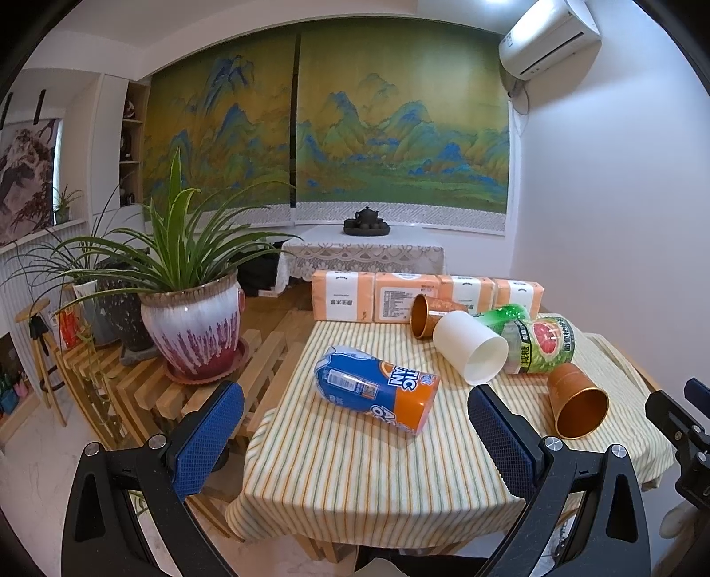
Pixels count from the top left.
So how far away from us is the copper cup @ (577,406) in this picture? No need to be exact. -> ~24 cm
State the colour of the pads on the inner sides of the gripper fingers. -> Dark blue
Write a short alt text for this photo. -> A robot's grippers reach towards a cloth-covered table holding cups, packages and bottles in a bright room.
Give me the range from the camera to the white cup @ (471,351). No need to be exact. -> ~31 cm
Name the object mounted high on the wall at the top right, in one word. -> Air-conditioner
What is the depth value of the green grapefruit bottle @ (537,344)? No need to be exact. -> ~30 cm
